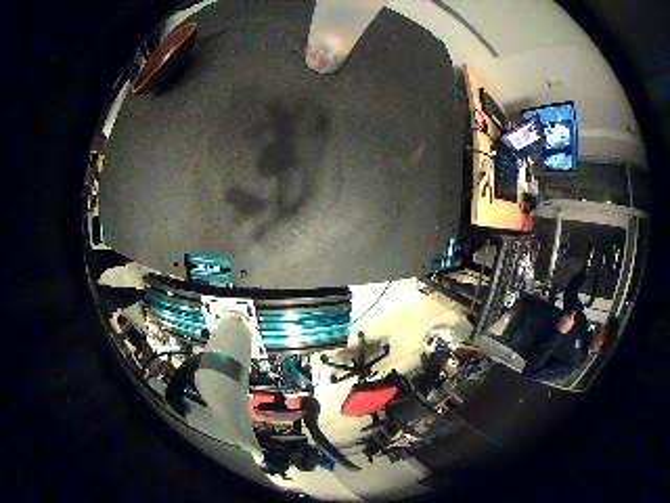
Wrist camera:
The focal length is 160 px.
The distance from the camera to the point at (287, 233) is 24 cm.
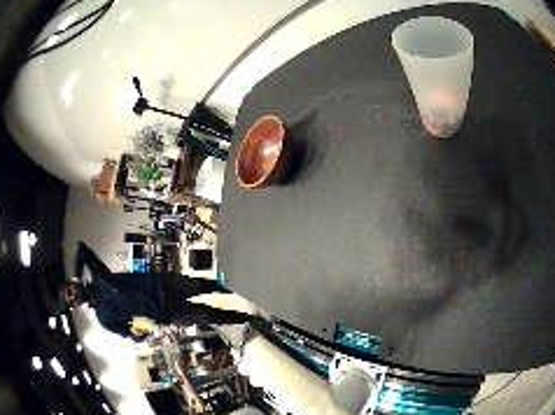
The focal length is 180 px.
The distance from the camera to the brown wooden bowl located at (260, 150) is 51 cm.
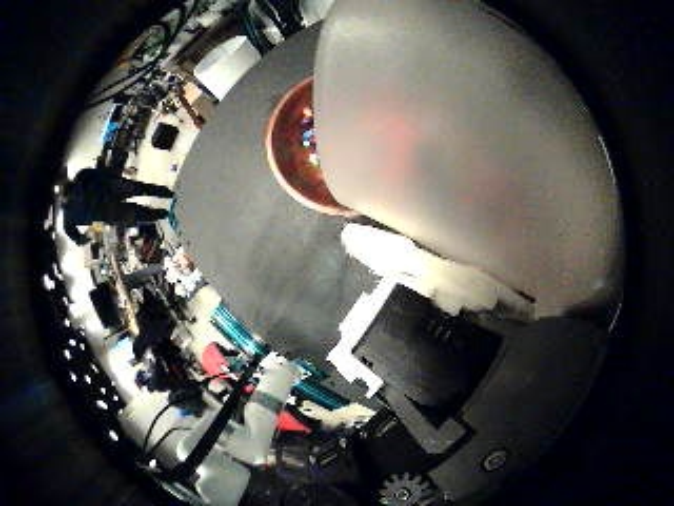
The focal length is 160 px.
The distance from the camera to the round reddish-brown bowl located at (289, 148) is 18 cm.
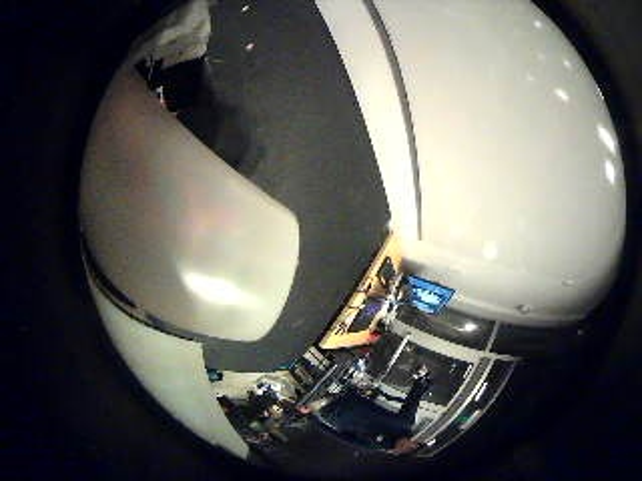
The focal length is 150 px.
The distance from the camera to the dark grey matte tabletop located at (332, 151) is 41 cm.
